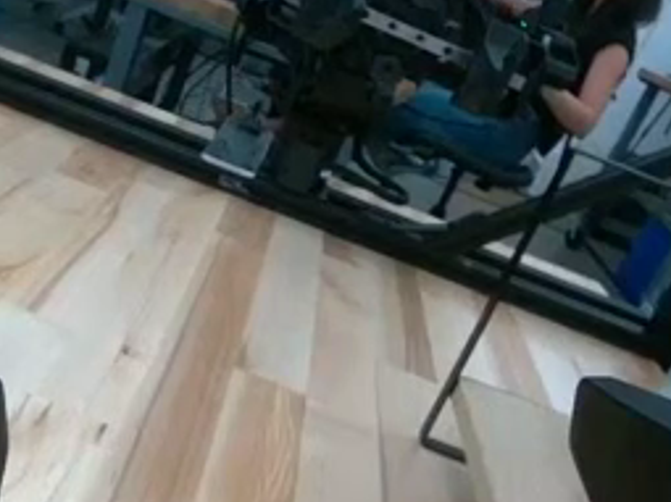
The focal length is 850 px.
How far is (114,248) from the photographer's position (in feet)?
1.862

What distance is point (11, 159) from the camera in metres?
0.641

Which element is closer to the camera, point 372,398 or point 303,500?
point 303,500

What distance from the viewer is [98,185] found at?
26.03 inches

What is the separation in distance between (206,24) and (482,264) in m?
1.549

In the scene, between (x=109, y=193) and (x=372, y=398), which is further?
(x=109, y=193)

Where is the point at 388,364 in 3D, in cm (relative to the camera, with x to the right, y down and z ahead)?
(3.3, 7.6, 57.7)

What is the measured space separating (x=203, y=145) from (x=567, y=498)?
52.2cm

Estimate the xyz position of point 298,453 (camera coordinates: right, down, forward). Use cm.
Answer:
(-2.0, 10.2, 42.8)

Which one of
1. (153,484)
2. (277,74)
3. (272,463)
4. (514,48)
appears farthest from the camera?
(277,74)

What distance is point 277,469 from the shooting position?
409 millimetres

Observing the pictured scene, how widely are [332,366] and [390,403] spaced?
4.3 centimetres

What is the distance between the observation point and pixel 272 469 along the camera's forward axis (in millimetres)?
407

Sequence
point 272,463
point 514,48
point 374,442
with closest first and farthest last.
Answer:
point 272,463, point 374,442, point 514,48

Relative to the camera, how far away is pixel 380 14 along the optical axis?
594mm

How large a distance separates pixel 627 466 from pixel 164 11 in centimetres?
221.9

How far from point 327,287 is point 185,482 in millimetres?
307

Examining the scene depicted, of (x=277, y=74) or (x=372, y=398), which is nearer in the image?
(x=372, y=398)

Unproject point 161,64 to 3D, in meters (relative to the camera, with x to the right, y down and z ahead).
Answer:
(-0.498, -0.531, 2.391)

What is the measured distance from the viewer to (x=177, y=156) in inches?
30.35

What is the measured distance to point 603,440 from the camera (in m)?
0.105

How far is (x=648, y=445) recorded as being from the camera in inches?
3.78

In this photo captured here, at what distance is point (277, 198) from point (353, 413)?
325 millimetres
